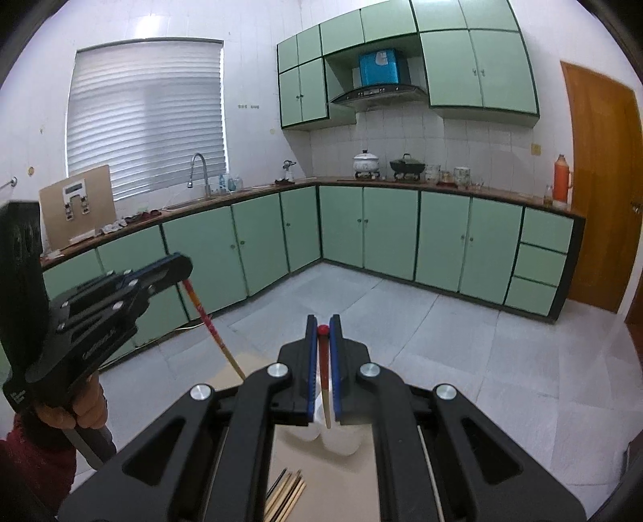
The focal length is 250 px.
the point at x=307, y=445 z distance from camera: 36.0 centimeters.
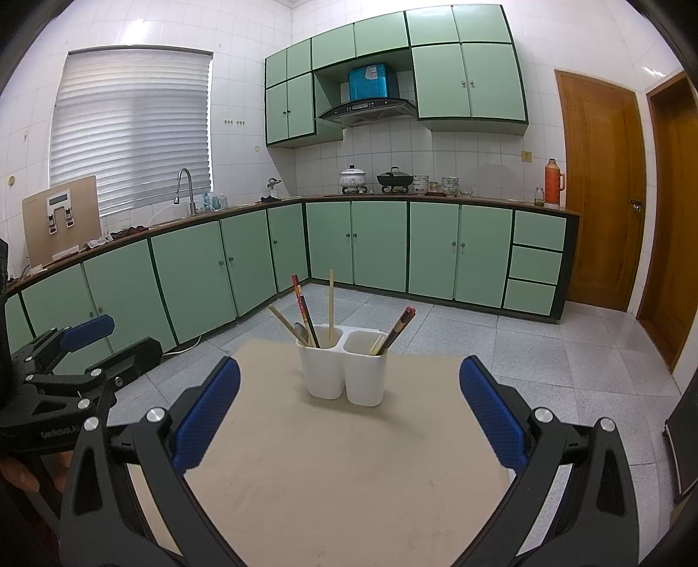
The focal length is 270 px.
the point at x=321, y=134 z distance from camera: 213.9 centimeters.
